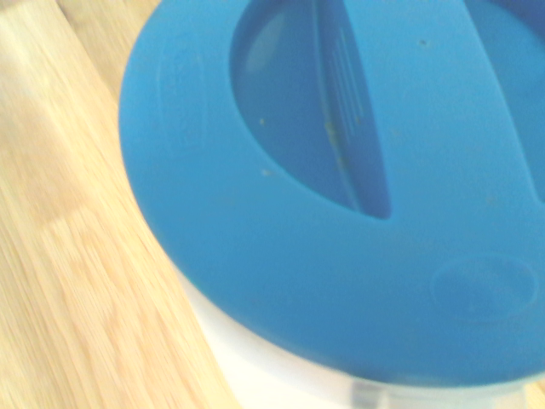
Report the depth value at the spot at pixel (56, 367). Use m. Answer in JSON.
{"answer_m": 0.372}
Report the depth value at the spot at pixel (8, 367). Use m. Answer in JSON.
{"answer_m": 0.374}
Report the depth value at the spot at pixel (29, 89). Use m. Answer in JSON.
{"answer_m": 0.428}
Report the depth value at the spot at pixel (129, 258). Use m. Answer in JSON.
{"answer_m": 0.389}
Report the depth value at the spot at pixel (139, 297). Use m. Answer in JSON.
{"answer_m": 0.382}
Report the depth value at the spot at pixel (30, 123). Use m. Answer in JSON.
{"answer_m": 0.420}
